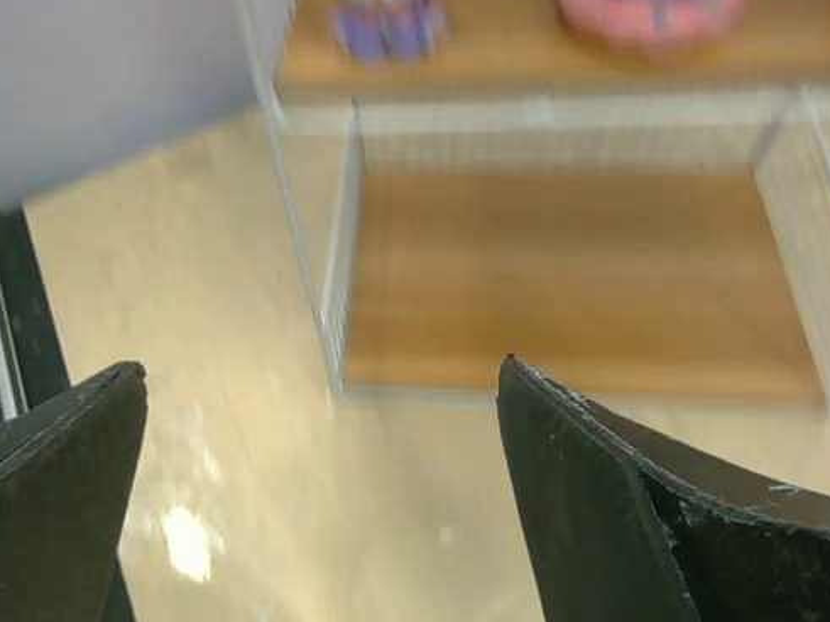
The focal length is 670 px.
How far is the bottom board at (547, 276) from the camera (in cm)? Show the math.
Actual span ≈ 29.0 cm
Opposite edges: (356, 269), (790, 287)
Apparent span = √((790 − 356)² + (287 − 269)²) = 434 px
Depth = focal length × actual span / apparent span = 670 × 29.0 / 434 = 44.8 cm
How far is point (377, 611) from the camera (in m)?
0.374
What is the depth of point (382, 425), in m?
0.431
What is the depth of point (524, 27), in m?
0.242
